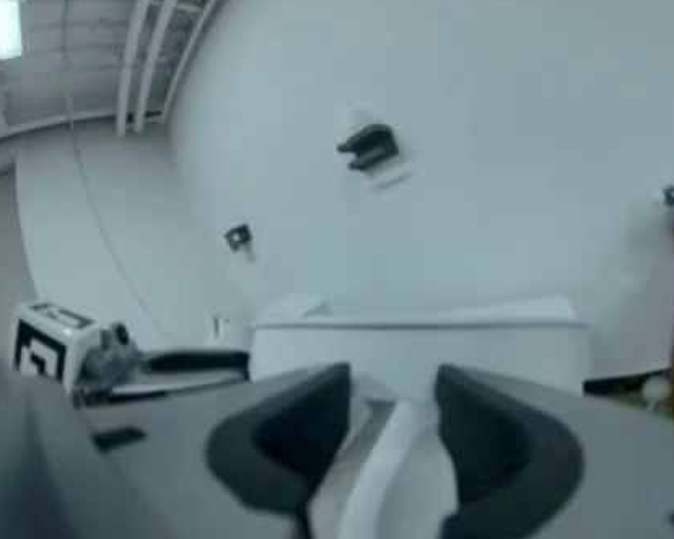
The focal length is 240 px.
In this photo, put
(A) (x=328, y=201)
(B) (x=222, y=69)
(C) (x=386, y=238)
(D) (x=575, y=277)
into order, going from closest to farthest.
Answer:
(D) (x=575, y=277)
(C) (x=386, y=238)
(A) (x=328, y=201)
(B) (x=222, y=69)

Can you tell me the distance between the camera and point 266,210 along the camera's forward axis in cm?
137.0

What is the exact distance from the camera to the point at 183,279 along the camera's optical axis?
2.30 m

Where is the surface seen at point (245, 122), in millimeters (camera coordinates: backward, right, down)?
(-1242, -548, -801)

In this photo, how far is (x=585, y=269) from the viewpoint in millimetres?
462

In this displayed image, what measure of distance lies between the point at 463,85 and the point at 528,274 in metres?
0.59

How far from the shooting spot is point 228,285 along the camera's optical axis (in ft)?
7.37

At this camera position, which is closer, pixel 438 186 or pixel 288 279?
pixel 438 186

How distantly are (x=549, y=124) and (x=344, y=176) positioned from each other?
714mm

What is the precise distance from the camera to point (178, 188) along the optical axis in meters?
2.41

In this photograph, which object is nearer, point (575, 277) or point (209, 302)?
point (575, 277)

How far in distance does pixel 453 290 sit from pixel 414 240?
0.23 m

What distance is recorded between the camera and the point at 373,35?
1.998ft

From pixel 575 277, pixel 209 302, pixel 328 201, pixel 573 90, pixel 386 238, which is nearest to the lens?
pixel 573 90

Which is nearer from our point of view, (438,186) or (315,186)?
(438,186)

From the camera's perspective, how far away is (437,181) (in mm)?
678

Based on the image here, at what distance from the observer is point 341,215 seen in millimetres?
1000

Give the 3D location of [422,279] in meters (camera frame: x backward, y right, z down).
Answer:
(-0.849, 0.307, 0.039)

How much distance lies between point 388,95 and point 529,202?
559 millimetres

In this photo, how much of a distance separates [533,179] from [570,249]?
0.23 m

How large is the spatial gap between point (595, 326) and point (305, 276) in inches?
50.06

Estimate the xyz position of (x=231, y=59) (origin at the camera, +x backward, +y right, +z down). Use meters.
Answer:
(-1.156, -0.692, -1.210)

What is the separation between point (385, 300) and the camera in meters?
1.01
